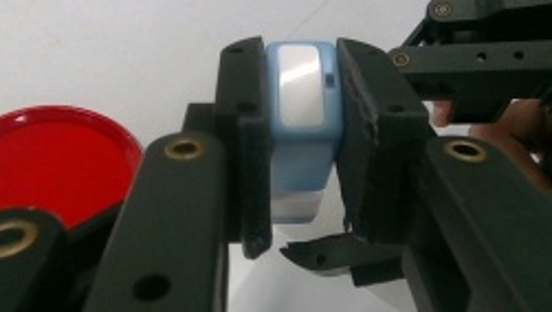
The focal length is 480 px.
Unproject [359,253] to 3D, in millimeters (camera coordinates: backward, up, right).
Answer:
(-132, -26, 23)

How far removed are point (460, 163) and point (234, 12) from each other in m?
0.247

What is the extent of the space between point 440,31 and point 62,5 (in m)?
0.213

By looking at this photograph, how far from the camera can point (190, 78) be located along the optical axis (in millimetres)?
252

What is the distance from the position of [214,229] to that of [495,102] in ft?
0.401

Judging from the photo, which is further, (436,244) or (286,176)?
(286,176)

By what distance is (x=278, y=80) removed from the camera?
0.104 meters

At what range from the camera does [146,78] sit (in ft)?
0.801

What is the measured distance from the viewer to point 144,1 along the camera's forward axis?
0.284m

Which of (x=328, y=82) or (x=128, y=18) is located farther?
(x=128, y=18)

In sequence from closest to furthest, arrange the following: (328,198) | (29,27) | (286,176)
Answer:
(286,176)
(328,198)
(29,27)

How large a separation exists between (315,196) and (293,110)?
1.26 inches

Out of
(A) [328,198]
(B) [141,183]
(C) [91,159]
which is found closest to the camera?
(B) [141,183]

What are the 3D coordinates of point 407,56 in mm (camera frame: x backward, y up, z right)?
(-145, 31, 40)

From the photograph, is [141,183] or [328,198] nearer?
[141,183]

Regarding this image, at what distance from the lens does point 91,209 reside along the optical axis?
0.178 metres

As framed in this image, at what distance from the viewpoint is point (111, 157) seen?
0.633 feet

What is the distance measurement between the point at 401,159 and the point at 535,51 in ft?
0.263

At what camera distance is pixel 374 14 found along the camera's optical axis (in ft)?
1.094

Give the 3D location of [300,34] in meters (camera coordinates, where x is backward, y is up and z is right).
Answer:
(-0.299, 0.078, 0.015)

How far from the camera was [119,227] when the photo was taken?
0.062 meters

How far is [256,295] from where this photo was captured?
0.187 metres
